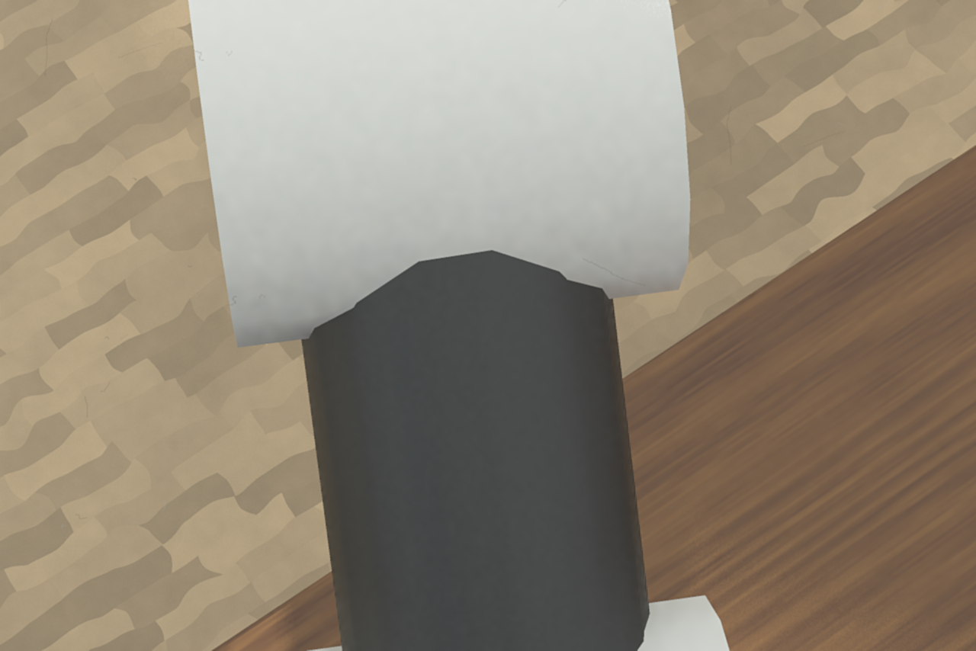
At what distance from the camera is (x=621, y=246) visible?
0.521 meters

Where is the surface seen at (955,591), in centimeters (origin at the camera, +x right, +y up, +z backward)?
(12.9, -7.3, -76.8)

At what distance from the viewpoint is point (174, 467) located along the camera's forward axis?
64.23 inches

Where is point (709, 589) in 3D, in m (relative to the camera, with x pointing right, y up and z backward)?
(0.061, -0.073, -0.768)

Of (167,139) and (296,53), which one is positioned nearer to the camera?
(296,53)

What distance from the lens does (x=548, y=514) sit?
525 millimetres

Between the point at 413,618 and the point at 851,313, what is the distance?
31.2cm

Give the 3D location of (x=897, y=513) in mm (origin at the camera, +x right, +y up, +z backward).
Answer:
(115, -53, -779)

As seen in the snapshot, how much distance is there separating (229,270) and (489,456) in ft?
0.197

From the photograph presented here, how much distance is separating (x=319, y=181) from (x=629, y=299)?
1.187m

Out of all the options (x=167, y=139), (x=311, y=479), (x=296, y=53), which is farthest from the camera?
(x=167, y=139)

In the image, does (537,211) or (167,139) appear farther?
(167,139)

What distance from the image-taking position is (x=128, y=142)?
1.739 metres

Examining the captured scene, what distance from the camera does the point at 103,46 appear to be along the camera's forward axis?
1773 mm

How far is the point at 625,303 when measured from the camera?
5.524 feet

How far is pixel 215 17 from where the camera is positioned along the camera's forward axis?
50.6 cm

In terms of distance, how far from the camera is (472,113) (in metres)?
0.504

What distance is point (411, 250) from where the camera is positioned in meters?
0.513

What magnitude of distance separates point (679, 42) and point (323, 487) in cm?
125.5

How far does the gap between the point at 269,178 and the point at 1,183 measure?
125.2cm

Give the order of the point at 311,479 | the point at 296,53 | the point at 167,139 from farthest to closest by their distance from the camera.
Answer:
the point at 167,139
the point at 311,479
the point at 296,53

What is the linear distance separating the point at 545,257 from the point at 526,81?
3.5 cm

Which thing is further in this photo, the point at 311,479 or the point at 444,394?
the point at 311,479
